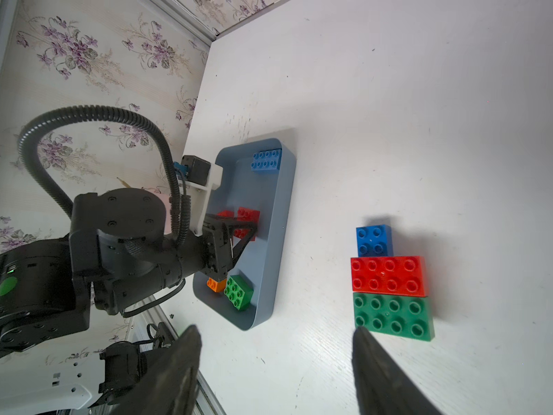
How much distance separates the camera from the red brick at column 387, row 275?
Answer: 220 millimeters
How much distance separates the camera from the green brick at column 394, row 315?
Answer: 211 millimeters
How much distance separates the camera from the blue square brick at column 374, row 239?
Answer: 251 millimeters
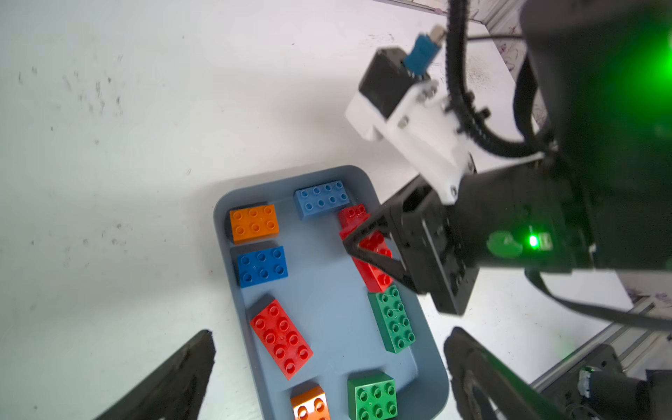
How much distance separates the camera from the spot at column 284, row 336?
Answer: 234 millimeters
How much distance separates the camera from the white tabletop at column 127, row 163?
Answer: 255 millimeters
How much distance separates the camera from the spot at column 574, row 265?
Answer: 104 millimeters
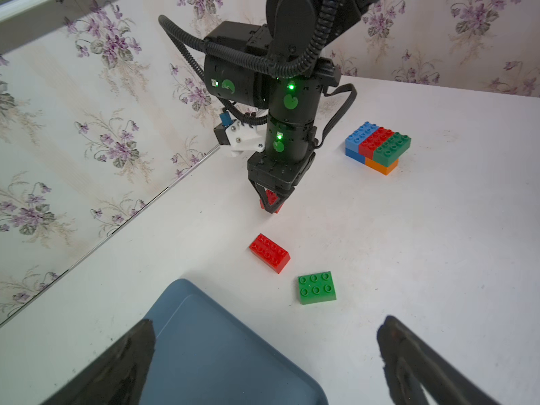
How much distance separates the camera from the loose red oblong brick at column 269, row 252?
Answer: 366 millimeters
How much distance separates the camera from the joined block at column 376, row 142?
Answer: 421 millimeters
How much distance separates the camera from the green brick at column 317, row 287?
Answer: 314 millimeters
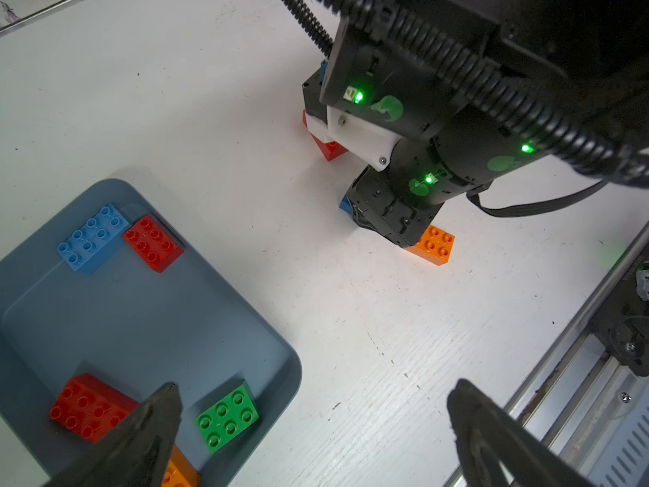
How much distance separates the camera from the light-blue brick at column 92, row 238?
Answer: 270 millimeters
How much distance separates the camera from the tray at column 134, row 320?
Answer: 273 millimeters
How much distance separates the camera from the spot at column 247, row 464?
Answer: 256 millimeters
